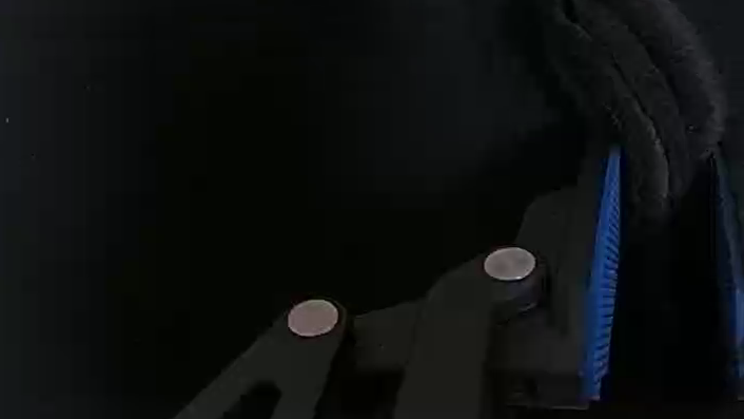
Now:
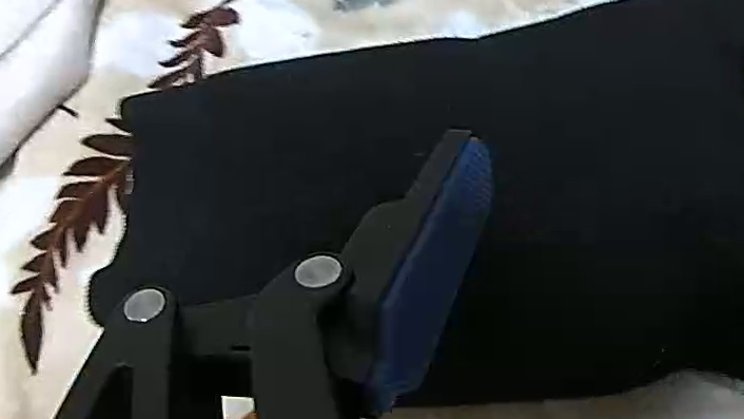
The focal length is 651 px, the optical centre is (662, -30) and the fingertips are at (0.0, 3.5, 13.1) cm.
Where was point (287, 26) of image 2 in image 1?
out of view
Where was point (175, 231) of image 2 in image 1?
out of view
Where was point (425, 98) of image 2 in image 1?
[7, 13]
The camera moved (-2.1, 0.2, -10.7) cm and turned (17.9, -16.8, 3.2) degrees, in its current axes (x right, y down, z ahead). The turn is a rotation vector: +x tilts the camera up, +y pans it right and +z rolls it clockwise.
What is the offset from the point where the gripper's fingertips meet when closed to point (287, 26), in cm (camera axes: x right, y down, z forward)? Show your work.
Same point in image 1: out of view, so can't triangulate
Depth by eye ≈ 26.5 cm
Right of the camera ≈ -17.4 cm
Down from the camera ≈ 2.6 cm
From the fingertips = (right, down, depth) - fingertips = (-17.4, 2.6, 26.5) - (0.0, 3.5, 13.1) = (-17.4, -0.9, 13.4) cm
Between the fingers? no
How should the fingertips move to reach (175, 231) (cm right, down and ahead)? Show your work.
Same point in image 1: out of view, so can't triangulate
Depth by eye ≈ 17.3 cm
Right of the camera ≈ -17.7 cm
Down from the camera ≈ 9.5 cm
From the fingertips = (right, down, depth) - fingertips = (-17.7, 9.5, 17.3) - (0.0, 3.5, 13.1) = (-17.7, 6.0, 4.2) cm
Between the fingers? no
